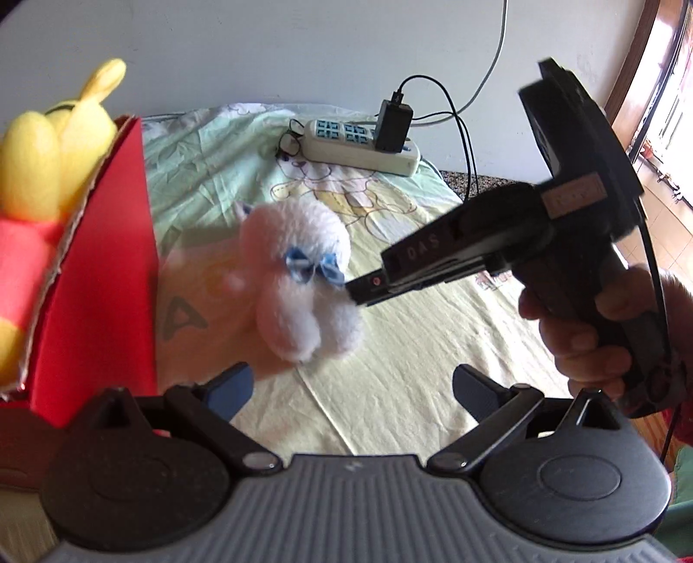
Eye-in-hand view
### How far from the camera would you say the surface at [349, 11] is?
43.9cm

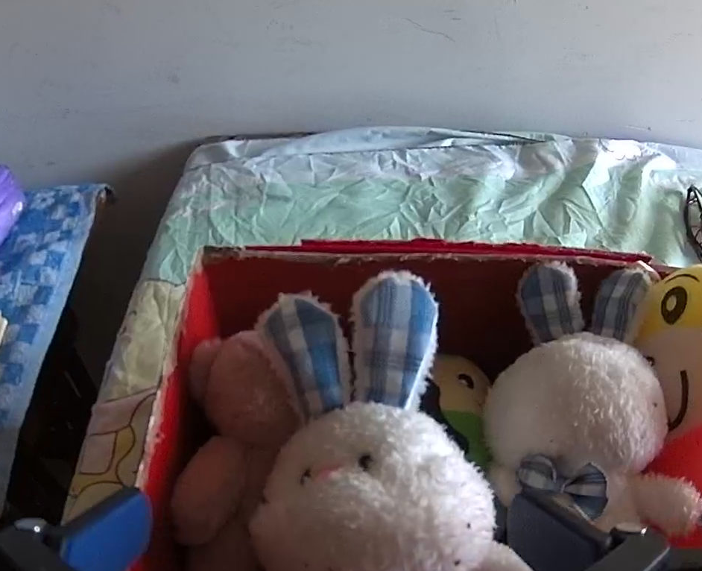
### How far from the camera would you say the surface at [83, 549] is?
9.3cm

